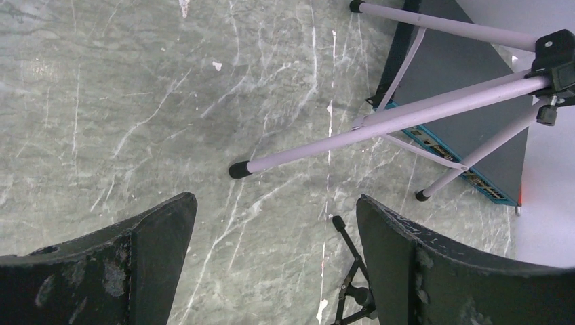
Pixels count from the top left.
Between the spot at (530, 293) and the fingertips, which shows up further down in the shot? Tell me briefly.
The spot at (530, 293) is further down in the shot.
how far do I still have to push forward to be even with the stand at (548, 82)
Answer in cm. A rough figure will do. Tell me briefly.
I'd say 11 cm.
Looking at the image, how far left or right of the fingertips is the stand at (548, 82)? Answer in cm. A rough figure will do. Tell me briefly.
21 cm to the right or so.
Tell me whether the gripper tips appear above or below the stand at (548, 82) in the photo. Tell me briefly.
In the photo, the gripper tips are below the stand at (548, 82).
